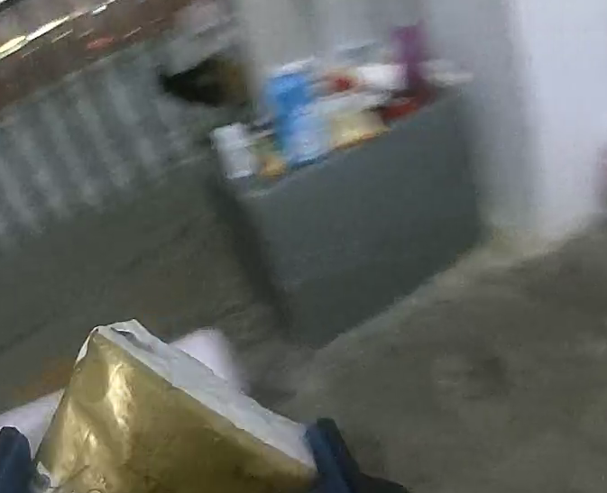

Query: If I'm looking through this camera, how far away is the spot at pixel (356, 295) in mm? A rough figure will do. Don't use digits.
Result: One thousand one hundred forty-nine millimetres.
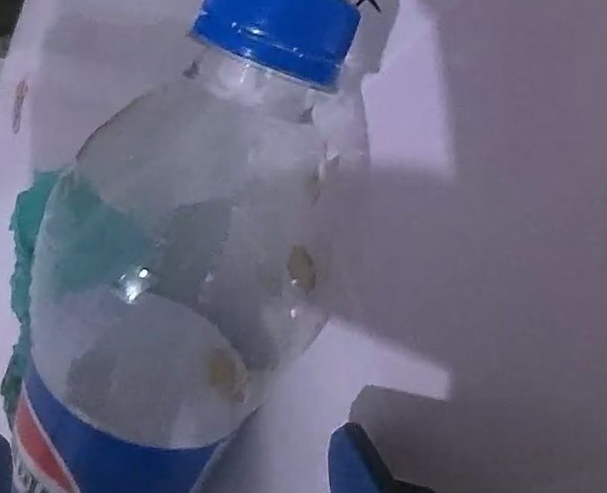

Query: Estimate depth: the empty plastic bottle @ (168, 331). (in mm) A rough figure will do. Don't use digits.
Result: One hundred ten millimetres.
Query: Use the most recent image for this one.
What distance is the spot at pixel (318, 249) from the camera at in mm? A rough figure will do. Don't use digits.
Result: One hundred twenty-five millimetres.
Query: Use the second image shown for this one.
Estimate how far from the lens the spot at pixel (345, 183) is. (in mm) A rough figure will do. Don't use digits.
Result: One hundred thirty millimetres.
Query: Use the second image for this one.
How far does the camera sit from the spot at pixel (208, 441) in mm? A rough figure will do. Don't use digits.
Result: One hundred twenty-seven millimetres.
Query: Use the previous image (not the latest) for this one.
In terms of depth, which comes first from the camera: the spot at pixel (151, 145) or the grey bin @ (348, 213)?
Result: The grey bin @ (348, 213).
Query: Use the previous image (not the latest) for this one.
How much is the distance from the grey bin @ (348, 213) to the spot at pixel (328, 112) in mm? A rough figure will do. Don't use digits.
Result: One hundred ninety-five millimetres.
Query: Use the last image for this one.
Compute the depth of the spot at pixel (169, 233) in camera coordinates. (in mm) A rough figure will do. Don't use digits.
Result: One hundred five millimetres.
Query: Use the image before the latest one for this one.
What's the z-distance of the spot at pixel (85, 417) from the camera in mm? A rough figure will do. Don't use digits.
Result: Ninety-nine millimetres.
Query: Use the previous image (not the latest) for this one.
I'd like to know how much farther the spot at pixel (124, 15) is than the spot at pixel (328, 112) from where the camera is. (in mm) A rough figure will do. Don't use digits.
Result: One thousand seven millimetres.
